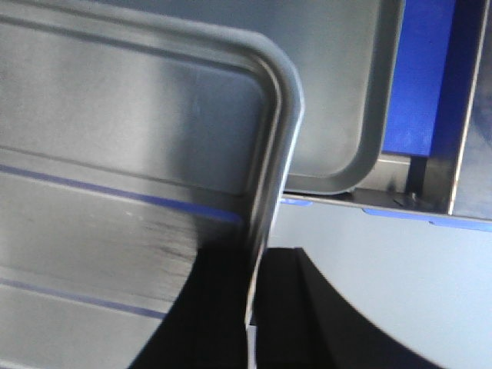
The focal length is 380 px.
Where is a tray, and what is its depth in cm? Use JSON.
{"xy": [149, 127], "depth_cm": 11.5}
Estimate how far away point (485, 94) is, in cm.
23.8
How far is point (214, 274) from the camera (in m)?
0.10
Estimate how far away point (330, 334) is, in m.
0.07
